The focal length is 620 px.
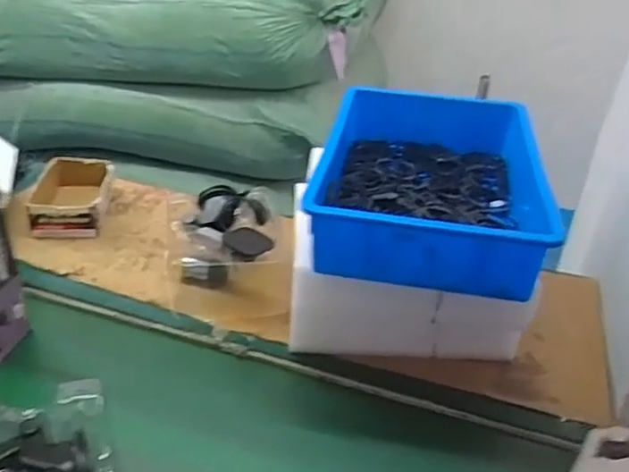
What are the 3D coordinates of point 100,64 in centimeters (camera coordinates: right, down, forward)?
(-64.9, -51.9, 189.4)

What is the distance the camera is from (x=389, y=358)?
31.31 inches

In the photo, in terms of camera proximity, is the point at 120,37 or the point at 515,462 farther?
the point at 120,37

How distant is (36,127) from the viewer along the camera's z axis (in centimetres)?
201.6

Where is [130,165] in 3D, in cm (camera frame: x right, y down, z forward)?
(-58.9, -22.5, 200.3)

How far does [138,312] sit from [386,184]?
0.371 m

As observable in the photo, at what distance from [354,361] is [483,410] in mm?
169

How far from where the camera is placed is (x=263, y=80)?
1.711 meters

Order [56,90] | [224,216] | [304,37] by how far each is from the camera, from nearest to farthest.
[224,216] < [304,37] < [56,90]

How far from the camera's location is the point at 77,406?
23.39 inches

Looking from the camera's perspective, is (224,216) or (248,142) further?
(248,142)

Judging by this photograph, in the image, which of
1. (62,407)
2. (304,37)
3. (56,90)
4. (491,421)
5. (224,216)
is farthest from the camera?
(56,90)

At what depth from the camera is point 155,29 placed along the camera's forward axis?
1657mm

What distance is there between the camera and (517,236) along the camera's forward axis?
629 millimetres

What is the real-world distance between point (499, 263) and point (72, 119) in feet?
5.633

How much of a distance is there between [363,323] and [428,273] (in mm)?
118

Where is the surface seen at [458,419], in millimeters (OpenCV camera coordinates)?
(164, 208, 708)

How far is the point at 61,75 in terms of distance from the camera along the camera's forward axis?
1.963 meters

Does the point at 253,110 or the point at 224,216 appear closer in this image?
the point at 224,216

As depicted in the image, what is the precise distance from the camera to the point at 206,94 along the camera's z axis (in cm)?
184.9

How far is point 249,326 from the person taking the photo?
82.4cm

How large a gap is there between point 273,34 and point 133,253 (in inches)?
33.89

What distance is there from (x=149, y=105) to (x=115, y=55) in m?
0.171
